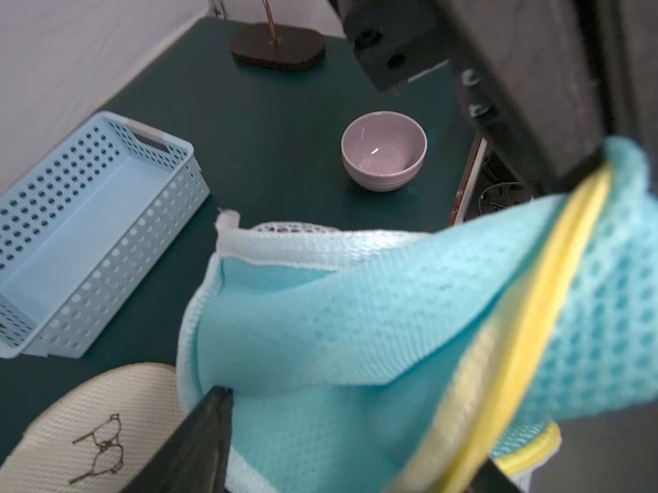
**Question:** Identify the smaller object in real life: the purple bowl @ <385, 142> or the light blue perforated basket @ <36, 277>.
**Answer:** purple bowl

**Question:** Would a person carrying the light blue perforated basket @ <36, 277> over to the purple bowl @ <385, 142> have to move it toward the right or the left side of the photo?
**Answer:** right

**Question:** Which direction in the image, down or up, should the light blue perforated basket @ <36, 277> be moved toward the purple bowl @ <385, 142>?
**Answer:** up

